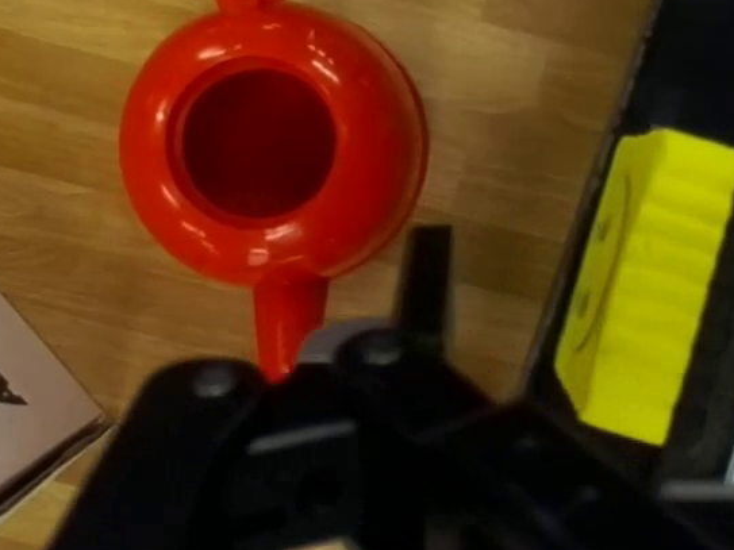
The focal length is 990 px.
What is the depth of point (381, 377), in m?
0.11
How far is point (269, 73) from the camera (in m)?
0.35
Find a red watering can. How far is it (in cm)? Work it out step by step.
Pixel: (381, 160)
Edge pixels: (140, 222), (367, 34)
Span in pixels = √((367 − 140)² + (222 − 34)²) = 295 px
Real span ≈ 10.0 cm
Distance = focal length × real span ÷ span in pixels = 990 × 10.0 ÷ 295 = 33.6 cm
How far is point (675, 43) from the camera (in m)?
0.21
